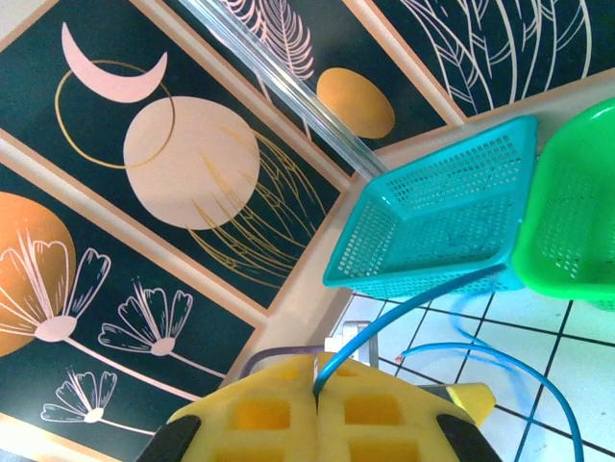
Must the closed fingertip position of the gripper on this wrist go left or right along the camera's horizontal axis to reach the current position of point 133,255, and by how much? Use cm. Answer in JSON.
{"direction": "left", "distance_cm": 30.9}

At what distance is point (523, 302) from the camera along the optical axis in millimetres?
478

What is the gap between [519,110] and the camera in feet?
1.845

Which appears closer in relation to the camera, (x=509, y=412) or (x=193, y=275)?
(x=509, y=412)

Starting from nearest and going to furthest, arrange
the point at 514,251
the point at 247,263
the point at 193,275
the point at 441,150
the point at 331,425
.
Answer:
1. the point at 331,425
2. the point at 514,251
3. the point at 441,150
4. the point at 193,275
5. the point at 247,263

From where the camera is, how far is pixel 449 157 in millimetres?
638

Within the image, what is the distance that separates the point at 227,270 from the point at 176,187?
185 millimetres

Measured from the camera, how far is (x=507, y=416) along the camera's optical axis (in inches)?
16.20

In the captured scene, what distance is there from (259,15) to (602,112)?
22.01 inches

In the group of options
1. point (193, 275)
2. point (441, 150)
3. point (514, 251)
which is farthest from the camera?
point (193, 275)

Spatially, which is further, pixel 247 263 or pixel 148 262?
pixel 247 263

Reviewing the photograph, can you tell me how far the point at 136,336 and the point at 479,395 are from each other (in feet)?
1.902

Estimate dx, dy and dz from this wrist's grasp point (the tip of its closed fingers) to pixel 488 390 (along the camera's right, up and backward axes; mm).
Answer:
(136, -84, -194)

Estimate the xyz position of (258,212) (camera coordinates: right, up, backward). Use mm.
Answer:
(-100, 46, -774)

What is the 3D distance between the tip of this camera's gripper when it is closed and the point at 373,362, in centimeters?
26.6

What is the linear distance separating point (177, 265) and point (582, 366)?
2.017ft

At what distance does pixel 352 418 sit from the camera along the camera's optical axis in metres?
0.070

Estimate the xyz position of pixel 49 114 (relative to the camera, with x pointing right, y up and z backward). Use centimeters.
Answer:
(-41.9, 19.6, -61.0)

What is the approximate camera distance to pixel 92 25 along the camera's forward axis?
639 mm

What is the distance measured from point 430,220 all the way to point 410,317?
0.205 m

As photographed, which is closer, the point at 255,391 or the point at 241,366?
the point at 255,391

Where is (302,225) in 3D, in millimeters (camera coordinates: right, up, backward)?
(-11, 20, -819)

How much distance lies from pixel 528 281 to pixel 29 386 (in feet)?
2.367

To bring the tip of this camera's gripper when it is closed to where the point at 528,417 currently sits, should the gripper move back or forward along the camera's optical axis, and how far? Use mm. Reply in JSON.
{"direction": "forward", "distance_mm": 302}

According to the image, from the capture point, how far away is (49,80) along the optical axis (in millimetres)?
611

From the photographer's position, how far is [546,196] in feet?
1.440

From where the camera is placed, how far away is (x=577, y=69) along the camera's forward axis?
47.2cm
